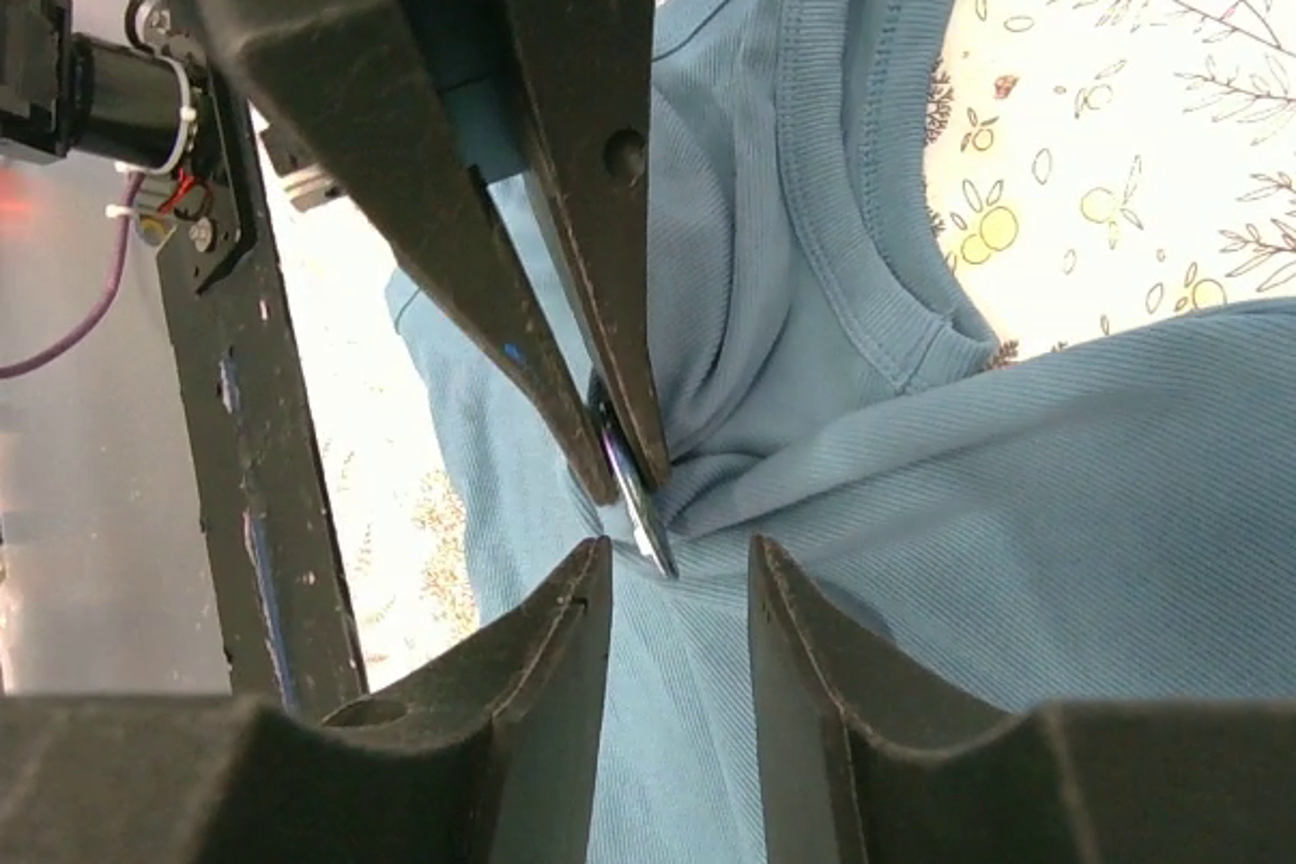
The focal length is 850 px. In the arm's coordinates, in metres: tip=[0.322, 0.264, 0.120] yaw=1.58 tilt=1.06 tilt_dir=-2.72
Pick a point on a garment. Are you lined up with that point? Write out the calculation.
Garment: pixel (1127, 514)
Going straight down, the gripper lands at: (890, 535)
Error right in the image ≈ 0.056 m
Error up in the image ≈ 0.006 m
Image right, in the arm's axes = (cos(yaw), sin(yaw)) = (cos(1.58), sin(1.58)) = (-0.009, 1.000)
Image up, in the arm's axes = (-sin(yaw), cos(yaw)) = (-1.000, -0.009)
Move = error right × image right + error up × image up = 0.056 × (-0.009, 1.000) + 0.006 × (-1.000, -0.009) = (-0.007, 0.056) m
Target = tip + move = (0.322, 0.264) + (-0.007, 0.056) = (0.315, 0.320) m
Length of the move = √((-0.007)² + 0.056²) = 0.056 m
Lined up (within 0.02 m)? 0.056 ≥ 0.02, so no
